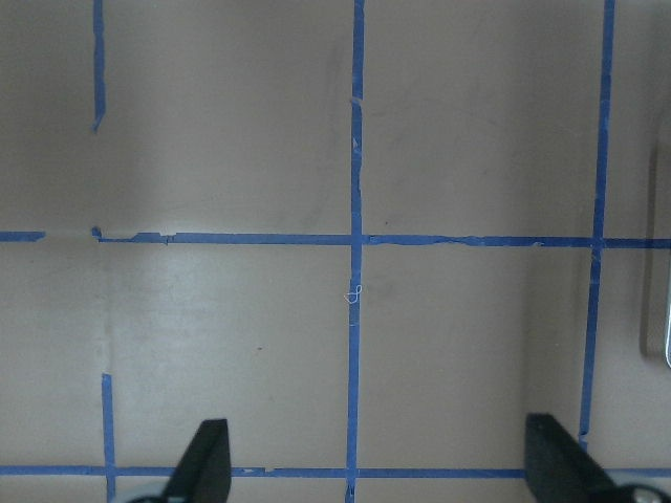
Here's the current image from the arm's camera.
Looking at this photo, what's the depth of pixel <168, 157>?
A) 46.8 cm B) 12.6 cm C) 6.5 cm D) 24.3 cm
A
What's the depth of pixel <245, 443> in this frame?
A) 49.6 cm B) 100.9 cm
A
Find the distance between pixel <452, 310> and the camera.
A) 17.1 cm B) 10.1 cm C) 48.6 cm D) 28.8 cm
C
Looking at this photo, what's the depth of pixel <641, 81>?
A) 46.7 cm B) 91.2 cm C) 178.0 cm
A
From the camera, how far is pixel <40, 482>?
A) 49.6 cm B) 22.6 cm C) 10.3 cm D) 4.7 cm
A
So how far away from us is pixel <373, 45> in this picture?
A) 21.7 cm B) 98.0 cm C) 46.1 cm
C
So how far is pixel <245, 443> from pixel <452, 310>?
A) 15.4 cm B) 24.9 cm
B
